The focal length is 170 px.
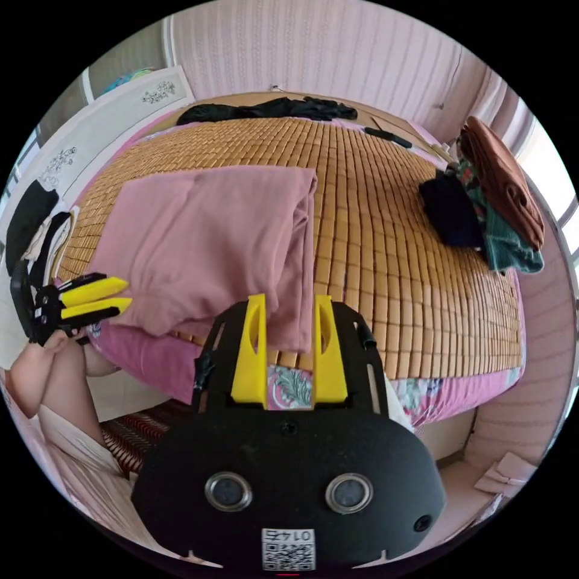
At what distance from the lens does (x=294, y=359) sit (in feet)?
0.711

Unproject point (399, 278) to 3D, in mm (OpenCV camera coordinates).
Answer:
(191, -30, 262)

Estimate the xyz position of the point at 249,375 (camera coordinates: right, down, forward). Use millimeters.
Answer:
(-17, 33, 66)

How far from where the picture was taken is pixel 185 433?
0.039m

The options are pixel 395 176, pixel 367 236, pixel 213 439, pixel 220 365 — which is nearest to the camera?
pixel 213 439

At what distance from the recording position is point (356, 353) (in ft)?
0.244

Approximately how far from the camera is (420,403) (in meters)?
0.200

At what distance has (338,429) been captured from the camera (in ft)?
0.140

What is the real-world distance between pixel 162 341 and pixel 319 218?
13.36 inches

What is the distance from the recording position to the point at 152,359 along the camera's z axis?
20.6 centimetres

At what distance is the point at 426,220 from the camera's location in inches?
12.57

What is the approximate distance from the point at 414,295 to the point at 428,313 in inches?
1.75

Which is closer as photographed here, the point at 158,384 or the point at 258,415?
the point at 258,415

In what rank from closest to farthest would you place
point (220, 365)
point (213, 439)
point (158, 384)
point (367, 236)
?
point (213, 439), point (220, 365), point (158, 384), point (367, 236)

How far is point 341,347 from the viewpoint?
78 mm

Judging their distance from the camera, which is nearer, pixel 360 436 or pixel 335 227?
pixel 360 436

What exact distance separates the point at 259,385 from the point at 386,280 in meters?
0.268

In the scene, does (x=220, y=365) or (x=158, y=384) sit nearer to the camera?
(x=220, y=365)

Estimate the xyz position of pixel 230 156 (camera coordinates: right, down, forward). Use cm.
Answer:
(-17.0, -39.4, 36.7)

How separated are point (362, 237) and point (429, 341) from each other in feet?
0.719

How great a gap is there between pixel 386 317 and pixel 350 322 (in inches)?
7.38

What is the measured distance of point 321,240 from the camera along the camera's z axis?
27.4 centimetres

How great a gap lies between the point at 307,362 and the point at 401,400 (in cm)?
16.6
